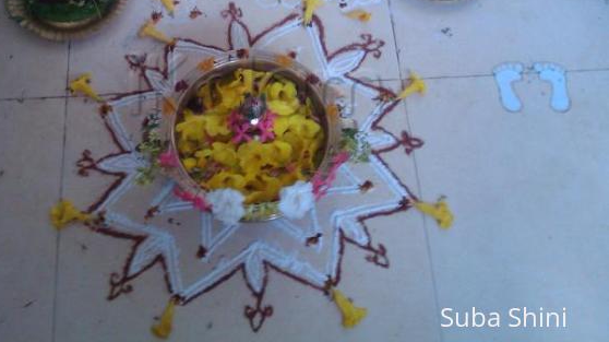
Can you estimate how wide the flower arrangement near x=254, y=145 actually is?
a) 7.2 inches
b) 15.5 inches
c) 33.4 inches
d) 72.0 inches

a

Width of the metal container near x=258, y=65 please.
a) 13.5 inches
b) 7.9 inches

b

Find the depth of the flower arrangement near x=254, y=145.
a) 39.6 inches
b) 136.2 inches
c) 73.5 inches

a

